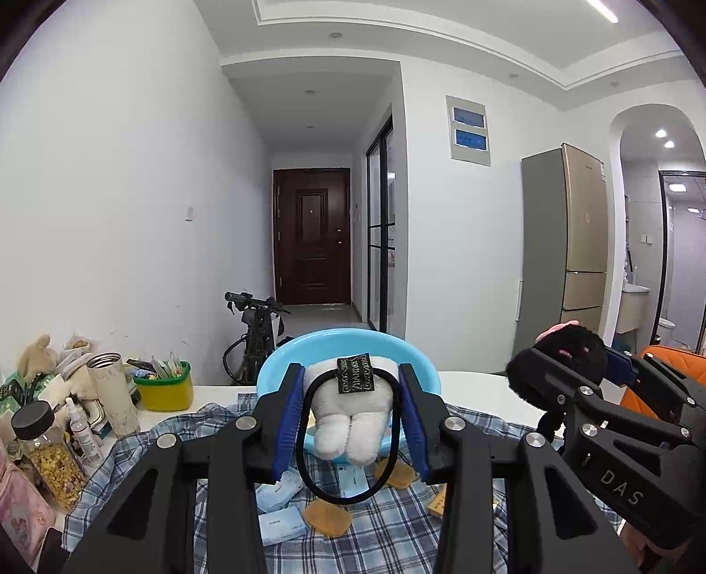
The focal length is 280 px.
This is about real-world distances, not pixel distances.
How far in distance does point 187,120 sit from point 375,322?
2.771 m

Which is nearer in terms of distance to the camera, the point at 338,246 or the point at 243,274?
the point at 243,274

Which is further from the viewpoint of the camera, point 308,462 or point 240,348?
point 240,348

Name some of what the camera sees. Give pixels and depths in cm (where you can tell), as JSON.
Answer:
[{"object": "checked cloth", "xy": [395, 535]}, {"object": "white plush hair tie", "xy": [348, 422]}, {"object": "yellow tub", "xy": [164, 391], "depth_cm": 46.5}, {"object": "blue basin", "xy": [346, 349]}]

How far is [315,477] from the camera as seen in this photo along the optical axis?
0.351 m

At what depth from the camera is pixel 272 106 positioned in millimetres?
2251

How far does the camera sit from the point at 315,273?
14.327ft

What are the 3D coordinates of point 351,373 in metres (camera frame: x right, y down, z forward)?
(-0.001, 0.034, 0.104)

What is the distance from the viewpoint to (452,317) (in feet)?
5.989

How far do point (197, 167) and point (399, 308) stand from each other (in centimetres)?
161.6

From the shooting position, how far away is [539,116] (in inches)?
63.26

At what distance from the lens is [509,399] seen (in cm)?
55.2

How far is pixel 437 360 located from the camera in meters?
1.877

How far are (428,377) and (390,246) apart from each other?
229.9 cm

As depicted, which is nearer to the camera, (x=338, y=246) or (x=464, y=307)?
(x=464, y=307)

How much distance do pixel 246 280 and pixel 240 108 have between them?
1659 millimetres

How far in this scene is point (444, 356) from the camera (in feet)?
6.163

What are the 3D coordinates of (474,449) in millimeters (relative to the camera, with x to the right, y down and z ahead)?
(35, 46, 63)
